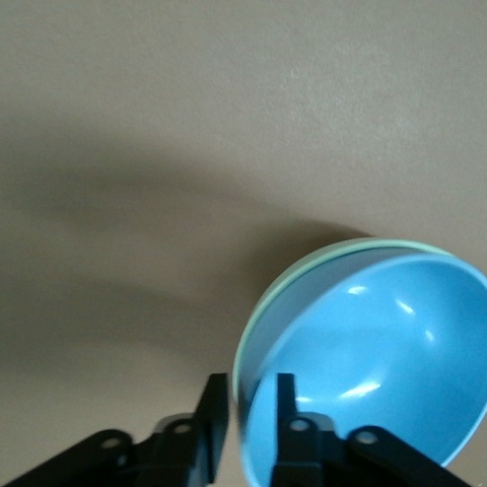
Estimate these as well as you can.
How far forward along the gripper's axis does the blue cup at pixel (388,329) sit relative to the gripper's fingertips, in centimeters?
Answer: I'd say 6.1 cm.
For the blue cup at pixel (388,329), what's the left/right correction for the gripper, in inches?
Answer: 2.9 in right or so.
